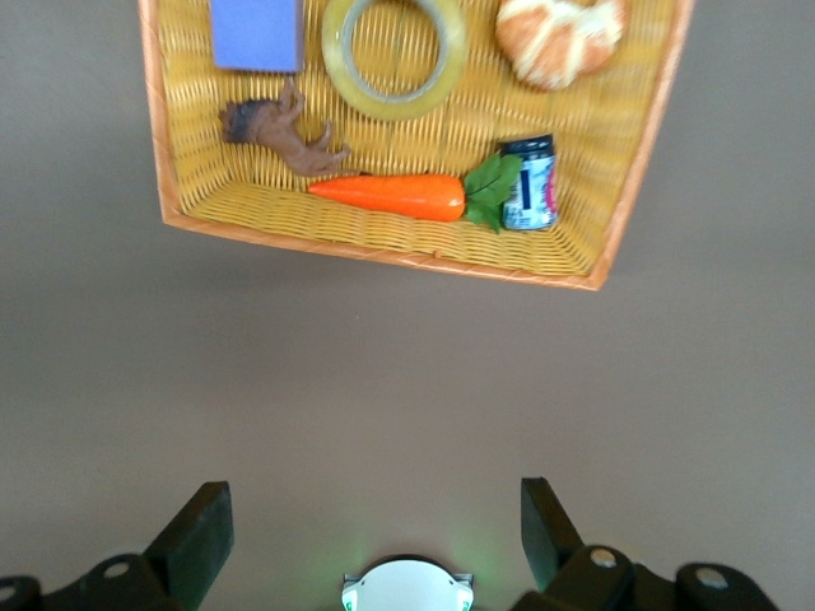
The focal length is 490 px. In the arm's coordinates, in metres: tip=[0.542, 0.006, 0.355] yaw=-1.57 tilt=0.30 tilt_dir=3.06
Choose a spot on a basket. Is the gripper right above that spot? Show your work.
Basket: at (222, 190)
Going straight down, the gripper lands at: (402, 239)
Gap right in the image ≈ -0.164 m
Gap up in the image ≈ 0.041 m
Image right, in the arm's axes = (cos(yaw), sin(yaw)) = (cos(-1.57), sin(-1.57)) = (0.001, -1.000)
Image up, in the arm's axes = (-sin(yaw), cos(yaw)) = (1.000, 0.001)
Move = gap right × image right + gap up × image up = -0.164 × (0.001, -1.000) + 0.041 × (1.000, 0.001) = (0.041, 0.164) m
Goal = tip + move = (0.542, 0.006) + (0.041, 0.164) = (0.583, 0.170) m
Distance to move = √(0.041² + 0.164²) = 0.169 m
Lined up (within 0.02 m)? 0.169 ≥ 0.02, so no
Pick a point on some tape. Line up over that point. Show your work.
Tape: at (338, 19)
Going straight down, the gripper lands at: (402, 239)
Gap right in the image ≈ -0.046 m
Gap up in the image ≈ 0.172 m
Image right, in the arm's axes = (cos(yaw), sin(yaw)) = (cos(-1.57), sin(-1.57)) = (0.001, -1.000)
Image up, in the arm's axes = (-sin(yaw), cos(yaw)) = (1.000, 0.001)
Move = gap right × image right + gap up × image up = -0.046 × (0.001, -1.000) + 0.172 × (1.000, 0.001) = (0.172, 0.046) m
Goal = tip + move = (0.542, 0.006) + (0.172, 0.046) = (0.714, 0.052) m
Distance to move = √(0.172² + 0.046²) = 0.178 m
Lined up already (within 0.02 m)? 0.178 ≥ 0.02, so no
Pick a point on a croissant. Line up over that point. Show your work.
Croissant: at (555, 41)
Going straight down, the gripper lands at: (402, 239)
Gap right in the image ≈ 0.120 m
Gap up in the image ≈ 0.157 m
Image right, in the arm's axes = (cos(yaw), sin(yaw)) = (cos(-1.57), sin(-1.57)) = (0.001, -1.000)
Image up, in the arm's axes = (-sin(yaw), cos(yaw)) = (1.000, 0.001)
Move = gap right × image right + gap up × image up = 0.120 × (0.001, -1.000) + 0.157 × (1.000, 0.001) = (0.157, -0.120) m
Goal = tip + move = (0.542, 0.006) + (0.157, -0.120) = (0.699, -0.114) m
Distance to move = √(0.157² + (-0.120)²) = 0.198 m
Lined up already (within 0.02 m)? 0.198 ≥ 0.02, so no
